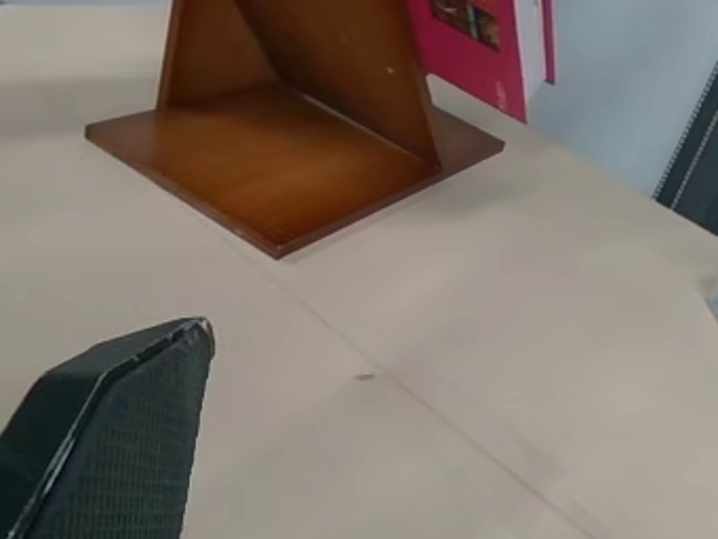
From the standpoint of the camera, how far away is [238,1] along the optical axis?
54.5 centimetres

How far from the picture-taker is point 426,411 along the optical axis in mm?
390

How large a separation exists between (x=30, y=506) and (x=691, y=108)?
942 millimetres

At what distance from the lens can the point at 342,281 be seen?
461mm

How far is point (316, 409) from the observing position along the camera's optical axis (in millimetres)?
373

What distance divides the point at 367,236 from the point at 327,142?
4.14 inches

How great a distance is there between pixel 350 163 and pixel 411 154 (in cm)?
5.5

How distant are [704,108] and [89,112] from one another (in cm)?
65.2

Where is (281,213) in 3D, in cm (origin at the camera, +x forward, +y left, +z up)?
(48.7, 4.4, 3.3)

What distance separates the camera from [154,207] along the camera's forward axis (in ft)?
1.56

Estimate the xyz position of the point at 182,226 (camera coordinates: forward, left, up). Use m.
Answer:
(0.467, 0.097, 0.024)

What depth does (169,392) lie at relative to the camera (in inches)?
3.61

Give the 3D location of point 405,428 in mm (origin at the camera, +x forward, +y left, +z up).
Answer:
(376, -22, -72)

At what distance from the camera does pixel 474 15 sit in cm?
39.4

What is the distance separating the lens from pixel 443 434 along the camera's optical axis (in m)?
0.38

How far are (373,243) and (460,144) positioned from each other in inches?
7.39

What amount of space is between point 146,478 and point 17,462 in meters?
0.02

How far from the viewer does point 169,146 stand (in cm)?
52.3
